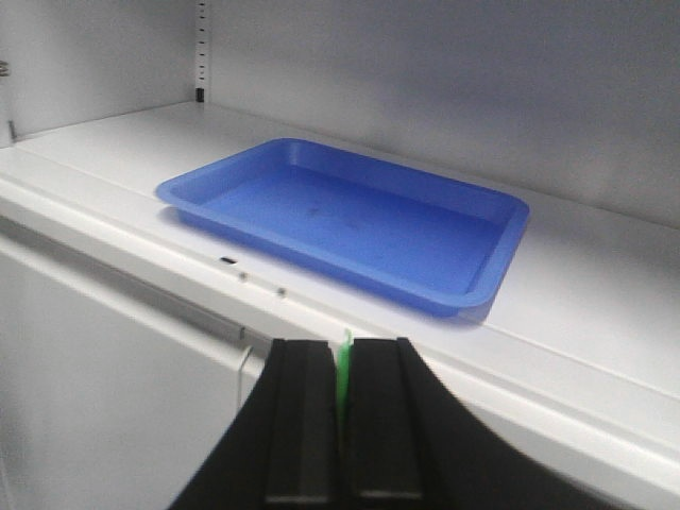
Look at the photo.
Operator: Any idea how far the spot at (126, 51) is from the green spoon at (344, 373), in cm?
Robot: 79.6 centimetres
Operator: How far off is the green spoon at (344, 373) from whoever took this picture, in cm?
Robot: 10.3 centimetres
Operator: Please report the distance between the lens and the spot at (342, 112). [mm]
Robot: 810 millimetres
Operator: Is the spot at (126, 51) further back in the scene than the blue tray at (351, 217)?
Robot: Yep
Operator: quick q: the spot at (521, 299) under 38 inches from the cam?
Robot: Yep
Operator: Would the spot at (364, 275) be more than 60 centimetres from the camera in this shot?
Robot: Nope
